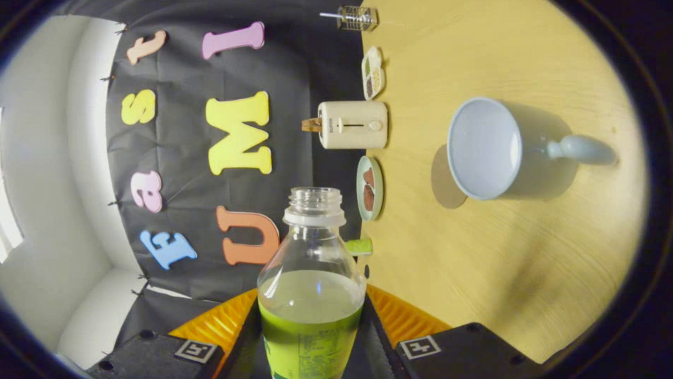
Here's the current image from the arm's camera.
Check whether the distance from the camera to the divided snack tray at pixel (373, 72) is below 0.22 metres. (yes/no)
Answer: no
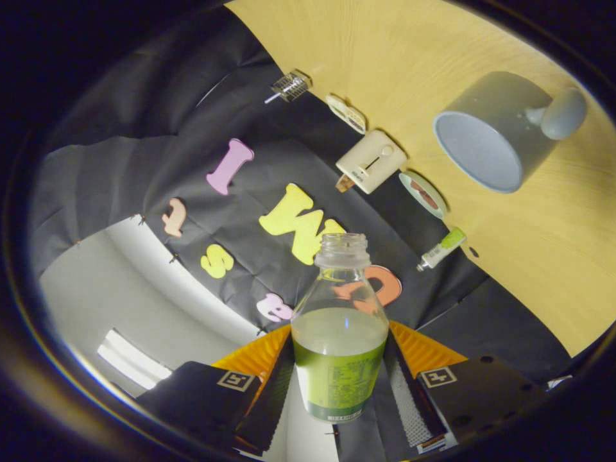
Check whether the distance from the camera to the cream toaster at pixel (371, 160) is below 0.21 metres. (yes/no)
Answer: no
